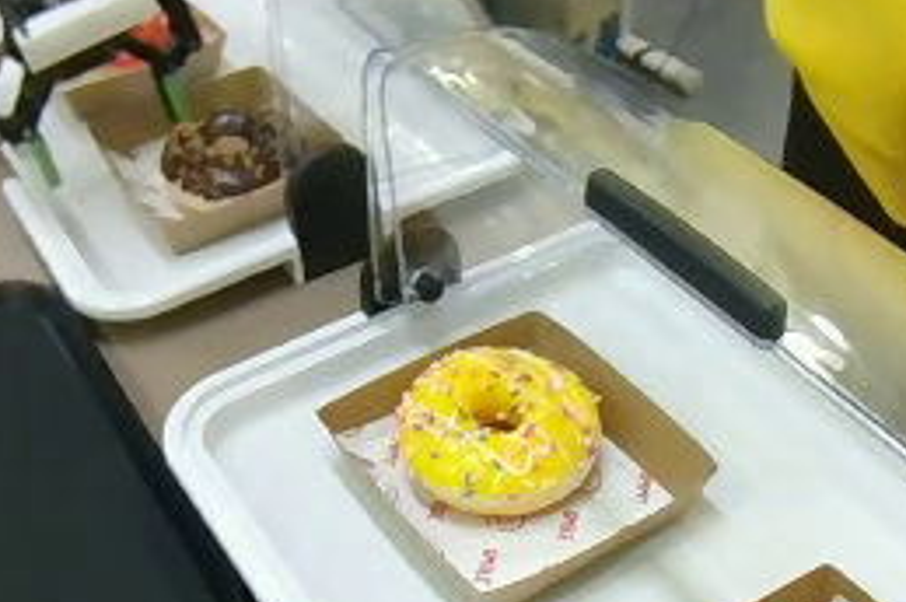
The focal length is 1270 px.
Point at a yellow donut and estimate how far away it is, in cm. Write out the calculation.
Location: (498, 421)
Endpoints: (400, 432), (599, 432)
Size in the image = 599 - 400 = 199 px
Actual size ≈ 9.0 cm
Distance = focal length · actual size / size in the image = 1270 · 9.0 / 199 = 57.4 cm
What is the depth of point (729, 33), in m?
2.74
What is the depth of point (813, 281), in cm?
41.2
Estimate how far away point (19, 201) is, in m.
0.75
